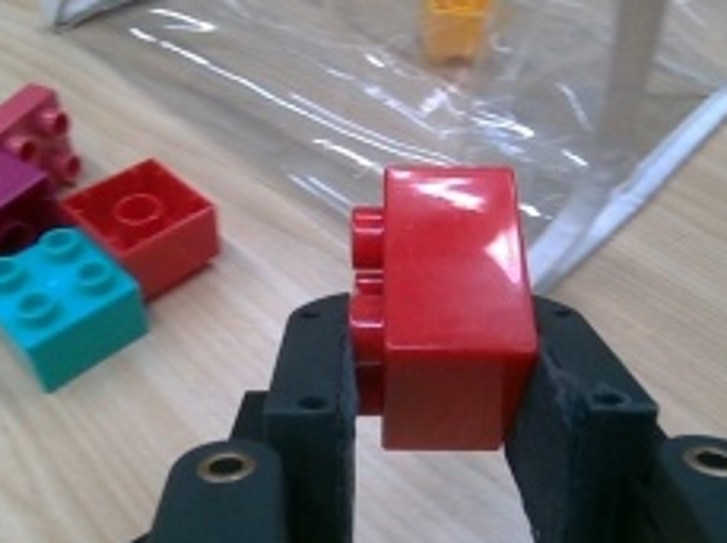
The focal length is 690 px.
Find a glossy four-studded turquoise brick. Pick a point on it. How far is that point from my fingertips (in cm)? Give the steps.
Where the fingertips would meet: at (427, 342), depth ≈ 11.2 cm
Glossy four-studded turquoise brick: at (55, 293), depth ≈ 17.5 cm
Forward = object depth − fingertip depth = 17.5 − 11.2 = 6.3 cm
Right of the fingertips ≈ -8.9 cm
Down from the fingertips ≈ -0.9 cm
Straight-line distance = √(forward² + right² + down²) = √(6.3² + (-8.9)² + (-0.9)²) = 10.9 cm
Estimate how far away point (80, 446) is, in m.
0.17
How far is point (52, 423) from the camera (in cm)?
17.1
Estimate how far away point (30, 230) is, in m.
0.19
